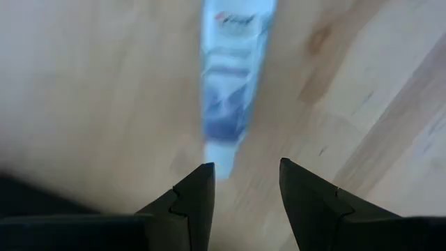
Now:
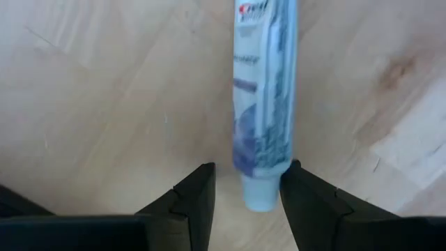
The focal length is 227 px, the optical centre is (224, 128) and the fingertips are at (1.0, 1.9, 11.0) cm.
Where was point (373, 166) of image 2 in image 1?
[320, 121]
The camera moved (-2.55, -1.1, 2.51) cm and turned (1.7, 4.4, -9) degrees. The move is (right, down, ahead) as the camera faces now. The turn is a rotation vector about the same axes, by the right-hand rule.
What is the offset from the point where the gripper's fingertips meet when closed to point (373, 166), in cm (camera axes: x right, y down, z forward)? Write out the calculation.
In image 1: (320, 121)
Lens distortion: small
With the camera's turn undone = (320, 121) rotated by (-1.7, -4.4, 9) degrees = (300, 141)
Parallax in x = 300 - 373 = -73 px
Pixels from centre = 300 - 224 = 76 px
Depth = (focal length × move right - pixels from centre × move ahead) / parallax = (227 × (-2.55) - 76 × 2.51) / (-73) = (-578.85 - 190.76) / (-73) = -769.61 / (-73) = 10.5 cm
Right of the camera = (x - centre x) × depth / focal length = (373 - 224) × 10.5 / 227 = 6.9 cm
Down from the camera = (y - centre y) × depth / focal length = (166 - 128) × 10.5 / 227 = 1.8 cm
From the fingertips = (right, down, depth) - fingertips = (6.9, 1.8, 10.5) - (1.0, 1.9, 11.0) = (5.9, -0.1, -0.5) cm
Between the fingers? no
